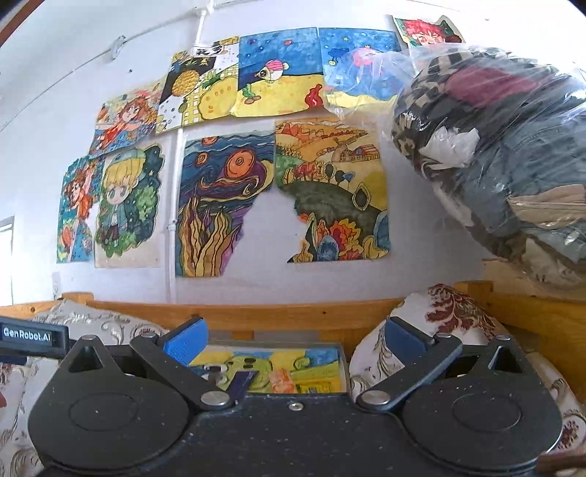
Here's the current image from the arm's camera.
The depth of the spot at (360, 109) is 62 centimeters.
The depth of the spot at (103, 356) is 6 centimeters.
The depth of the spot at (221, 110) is 65 centimeters.
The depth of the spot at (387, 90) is 63 centimeters.
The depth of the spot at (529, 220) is 26 centimeters.
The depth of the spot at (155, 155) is 68 centimeters.
